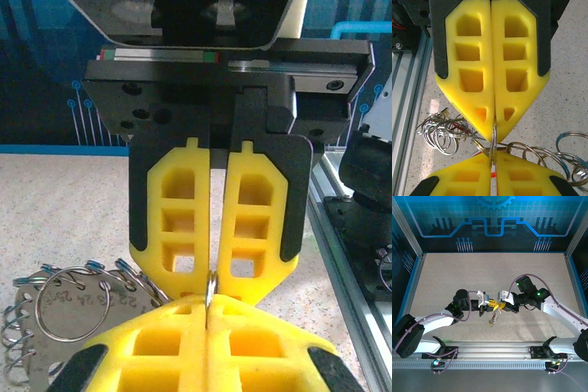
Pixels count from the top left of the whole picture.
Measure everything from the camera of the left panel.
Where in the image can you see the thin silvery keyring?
(210, 286)

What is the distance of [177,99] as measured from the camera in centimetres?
11.0

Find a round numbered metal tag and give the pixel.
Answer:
(76, 314)

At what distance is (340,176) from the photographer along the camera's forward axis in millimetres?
375

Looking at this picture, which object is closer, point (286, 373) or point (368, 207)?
point (286, 373)

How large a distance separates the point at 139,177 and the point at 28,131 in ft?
2.406

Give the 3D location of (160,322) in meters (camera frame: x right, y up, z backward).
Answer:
(-0.008, -0.029, -0.073)

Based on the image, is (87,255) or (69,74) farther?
(69,74)

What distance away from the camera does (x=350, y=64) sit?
10.7 centimetres

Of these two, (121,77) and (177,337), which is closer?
(177,337)

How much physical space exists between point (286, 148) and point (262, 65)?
0.031 metres

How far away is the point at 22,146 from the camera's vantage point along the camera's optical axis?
2.407 feet

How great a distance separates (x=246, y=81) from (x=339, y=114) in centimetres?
4.4

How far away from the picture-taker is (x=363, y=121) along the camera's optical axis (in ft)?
1.130

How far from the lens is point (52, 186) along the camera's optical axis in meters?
0.559

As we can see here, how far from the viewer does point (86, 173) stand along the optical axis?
0.599m

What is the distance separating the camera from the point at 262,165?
0.324ft

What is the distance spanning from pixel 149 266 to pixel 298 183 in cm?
5.4

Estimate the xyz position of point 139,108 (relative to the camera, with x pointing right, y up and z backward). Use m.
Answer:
(-0.020, 0.032, -0.116)
